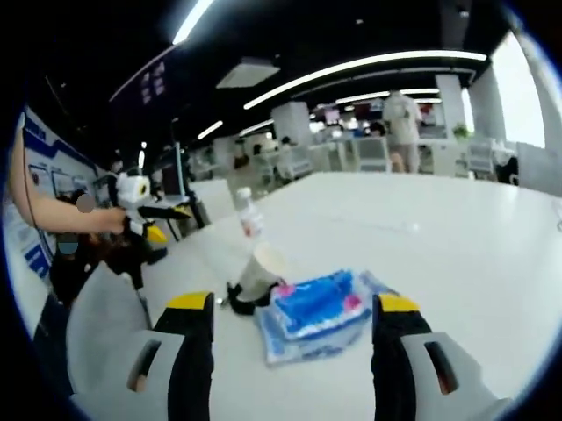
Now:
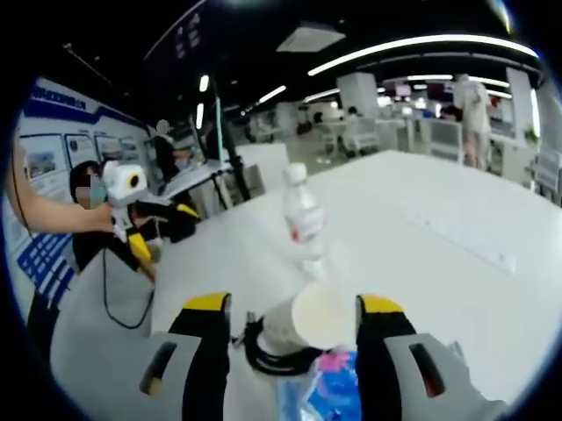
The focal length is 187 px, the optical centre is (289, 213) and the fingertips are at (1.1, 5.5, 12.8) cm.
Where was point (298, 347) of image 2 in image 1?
[267, 286]
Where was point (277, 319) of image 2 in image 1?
[247, 269]
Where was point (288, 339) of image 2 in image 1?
[257, 279]
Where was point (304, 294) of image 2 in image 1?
[261, 248]
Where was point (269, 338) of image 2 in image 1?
[245, 292]
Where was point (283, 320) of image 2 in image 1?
[252, 266]
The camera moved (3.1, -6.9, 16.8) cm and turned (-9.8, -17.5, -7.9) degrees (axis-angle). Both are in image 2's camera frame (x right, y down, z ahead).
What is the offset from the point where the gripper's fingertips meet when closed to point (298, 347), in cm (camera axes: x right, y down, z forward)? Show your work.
In image 1: (267, 286)
Lens distortion: too large to triangulate
Estimated depth ≈ 17.6 cm
Right of the camera ≈ 1.0 cm
Down from the camera ≈ 15.6 cm
Offset = (right, down, depth) - fingertips = (1.0, 15.6, 17.6) - (1.1, 5.5, 12.8) = (-0.1, 10.1, 4.8) cm
Is that point where the fingertips would close? no
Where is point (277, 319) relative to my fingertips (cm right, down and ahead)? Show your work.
In image 1: (247, 269)
Lens distortion: too large to triangulate
Estimated depth ≈ 16.9 cm
Right of the camera ≈ -1.2 cm
Down from the camera ≈ 10.9 cm
Offset = (right, down, depth) - fingertips = (-1.2, 10.9, 16.9) - (1.1, 5.5, 12.8) = (-2.3, 5.4, 4.1) cm
Is that point where the fingertips would close? no
